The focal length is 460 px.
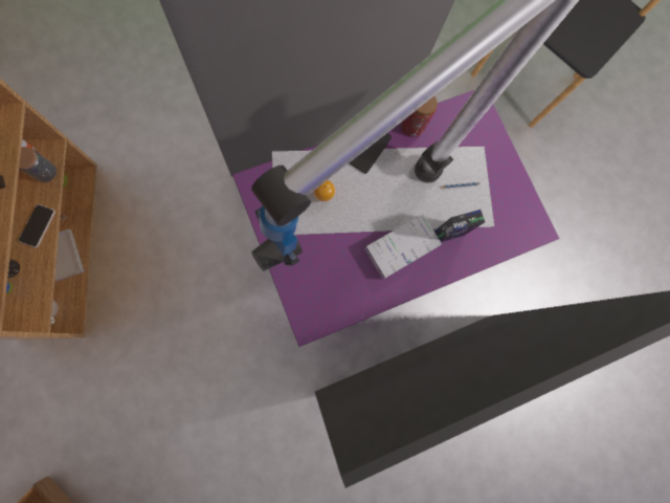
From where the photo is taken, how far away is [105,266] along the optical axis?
1967 mm

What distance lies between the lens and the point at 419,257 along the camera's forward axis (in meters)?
1.287

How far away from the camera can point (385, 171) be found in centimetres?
137.0

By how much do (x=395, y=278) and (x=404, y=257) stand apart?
0.230 ft

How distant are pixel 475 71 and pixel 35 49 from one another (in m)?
2.091

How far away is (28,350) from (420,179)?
5.622ft

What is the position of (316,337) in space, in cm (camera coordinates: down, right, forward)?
(23.8, -5.1, 126.2)

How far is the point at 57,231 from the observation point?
5.571 ft

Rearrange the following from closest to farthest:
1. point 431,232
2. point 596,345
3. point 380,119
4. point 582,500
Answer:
point 380,119 < point 596,345 < point 431,232 < point 582,500

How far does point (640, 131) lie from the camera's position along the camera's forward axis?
7.542 feet

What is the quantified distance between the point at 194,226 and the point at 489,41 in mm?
1658

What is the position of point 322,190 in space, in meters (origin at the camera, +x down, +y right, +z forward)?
(-0.172, -0.034, 1.283)

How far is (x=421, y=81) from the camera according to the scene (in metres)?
0.617

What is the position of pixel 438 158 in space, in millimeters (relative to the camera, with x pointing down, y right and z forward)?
(-251, 279, 1239)

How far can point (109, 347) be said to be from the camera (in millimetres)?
1906

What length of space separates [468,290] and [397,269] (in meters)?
0.915

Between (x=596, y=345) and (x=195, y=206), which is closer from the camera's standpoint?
(x=596, y=345)

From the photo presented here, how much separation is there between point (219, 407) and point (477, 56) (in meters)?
1.706

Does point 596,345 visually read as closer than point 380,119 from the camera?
No

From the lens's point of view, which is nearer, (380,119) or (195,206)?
(380,119)

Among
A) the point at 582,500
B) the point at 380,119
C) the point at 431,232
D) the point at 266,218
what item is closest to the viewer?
the point at 380,119

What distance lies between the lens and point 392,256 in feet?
4.203

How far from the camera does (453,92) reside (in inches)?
88.94
